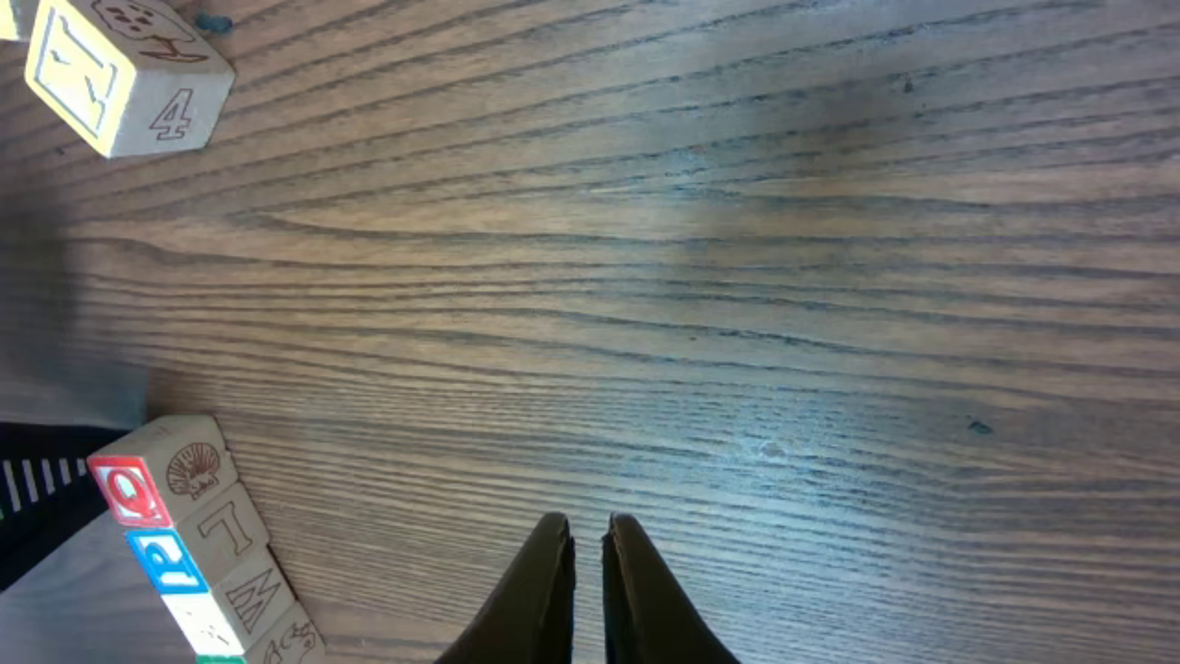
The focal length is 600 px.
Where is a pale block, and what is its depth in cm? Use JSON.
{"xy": [166, 469], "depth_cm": 20.9}
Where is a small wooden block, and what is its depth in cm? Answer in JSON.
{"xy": [124, 72], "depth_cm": 14.6}
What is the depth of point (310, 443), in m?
0.22
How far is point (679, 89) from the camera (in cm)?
13.7
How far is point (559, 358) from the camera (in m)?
0.17
